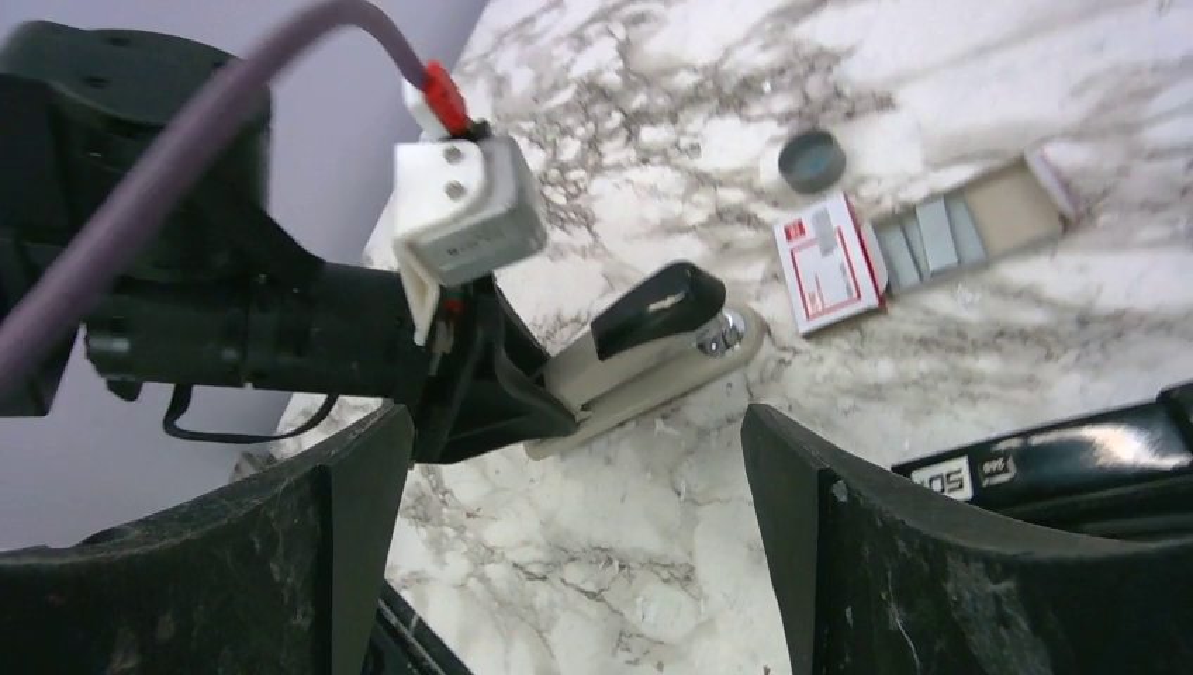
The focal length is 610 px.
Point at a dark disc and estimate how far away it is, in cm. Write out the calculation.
Pixel: (812, 159)
Endpoints: (794, 136), (828, 187)
Apparent span = sqrt((828 - 794)**2 + (187 - 136)**2) = 61 px
Real span ~ 3.4 cm
Depth = focal length * real span / apparent span = 610 * 3.4 / 61 = 34.0 cm
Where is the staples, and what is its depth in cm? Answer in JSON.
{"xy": [929, 235], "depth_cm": 27.3}
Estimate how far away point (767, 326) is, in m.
0.32
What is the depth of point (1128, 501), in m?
0.17
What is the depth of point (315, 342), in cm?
23.4
